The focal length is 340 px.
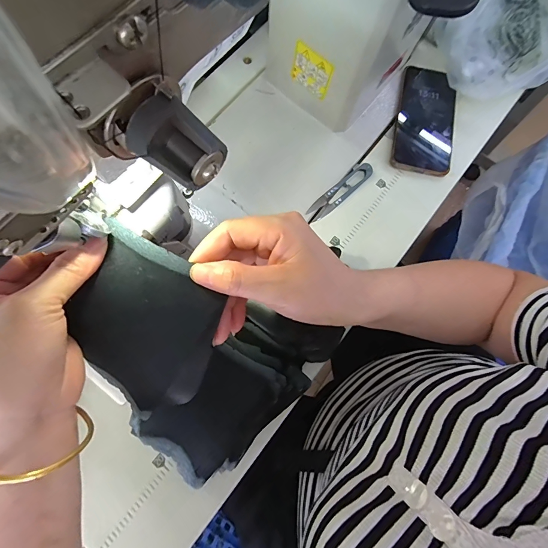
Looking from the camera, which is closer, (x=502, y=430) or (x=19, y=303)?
(x=19, y=303)

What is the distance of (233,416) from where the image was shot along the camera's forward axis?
332 millimetres

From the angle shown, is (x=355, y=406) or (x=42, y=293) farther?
(x=355, y=406)

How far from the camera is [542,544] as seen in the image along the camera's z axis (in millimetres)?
170

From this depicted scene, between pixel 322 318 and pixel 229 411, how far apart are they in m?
0.153

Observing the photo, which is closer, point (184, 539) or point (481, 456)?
point (481, 456)

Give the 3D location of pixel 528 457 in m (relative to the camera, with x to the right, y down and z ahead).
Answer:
(0.139, 0.099, 0.193)

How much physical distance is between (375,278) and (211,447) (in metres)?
0.213

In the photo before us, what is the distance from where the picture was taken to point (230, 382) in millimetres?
332

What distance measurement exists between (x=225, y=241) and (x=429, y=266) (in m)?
0.191

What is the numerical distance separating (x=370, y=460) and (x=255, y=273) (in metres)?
0.163

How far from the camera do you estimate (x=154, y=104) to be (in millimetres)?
97

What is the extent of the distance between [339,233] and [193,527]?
13.25 inches

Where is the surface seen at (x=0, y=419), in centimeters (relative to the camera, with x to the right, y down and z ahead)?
(-12.4, 6.5, 17.3)

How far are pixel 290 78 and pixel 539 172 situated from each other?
0.514 m

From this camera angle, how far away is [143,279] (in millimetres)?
224

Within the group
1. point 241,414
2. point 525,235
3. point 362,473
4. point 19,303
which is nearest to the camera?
point 19,303

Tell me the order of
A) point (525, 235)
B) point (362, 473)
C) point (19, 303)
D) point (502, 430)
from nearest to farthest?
point (19, 303)
point (502, 430)
point (362, 473)
point (525, 235)

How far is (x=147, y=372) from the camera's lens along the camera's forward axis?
23.9 cm

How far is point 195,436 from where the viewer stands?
0.331m

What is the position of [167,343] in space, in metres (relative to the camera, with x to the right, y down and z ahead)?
(-0.068, 0.043, 0.234)

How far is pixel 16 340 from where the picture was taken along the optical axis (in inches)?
7.01

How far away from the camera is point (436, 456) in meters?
0.233
